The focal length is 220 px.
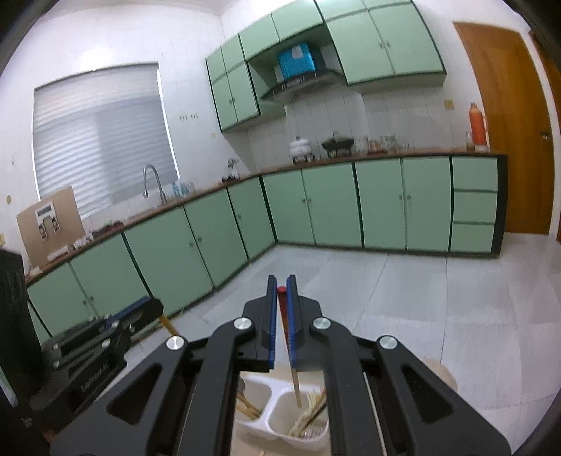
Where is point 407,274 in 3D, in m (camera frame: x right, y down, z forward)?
(0.864, 0.305, 1.284)

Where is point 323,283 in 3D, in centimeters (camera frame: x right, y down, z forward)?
(29.0, 37.9, 146.0)

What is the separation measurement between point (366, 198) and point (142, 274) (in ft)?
5.513

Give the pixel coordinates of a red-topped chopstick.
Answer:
[286, 326]

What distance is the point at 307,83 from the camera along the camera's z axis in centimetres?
149.2

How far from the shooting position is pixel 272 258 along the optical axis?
201.9cm

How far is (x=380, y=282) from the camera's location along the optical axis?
1.306 meters

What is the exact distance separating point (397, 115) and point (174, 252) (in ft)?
6.998

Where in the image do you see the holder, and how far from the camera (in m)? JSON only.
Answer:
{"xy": [277, 396], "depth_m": 0.219}

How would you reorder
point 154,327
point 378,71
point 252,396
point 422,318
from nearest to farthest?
point 252,396, point 422,318, point 378,71, point 154,327

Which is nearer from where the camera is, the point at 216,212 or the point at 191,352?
the point at 191,352

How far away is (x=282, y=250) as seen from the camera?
2139 mm

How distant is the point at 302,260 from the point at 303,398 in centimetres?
163.1

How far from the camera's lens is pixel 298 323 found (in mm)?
84

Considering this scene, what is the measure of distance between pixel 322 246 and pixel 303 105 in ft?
4.812

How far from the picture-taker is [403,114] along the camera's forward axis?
1.472m

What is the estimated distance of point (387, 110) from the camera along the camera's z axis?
154.1 centimetres

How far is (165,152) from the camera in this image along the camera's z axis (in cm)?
177.1

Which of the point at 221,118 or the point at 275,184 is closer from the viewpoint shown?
the point at 275,184
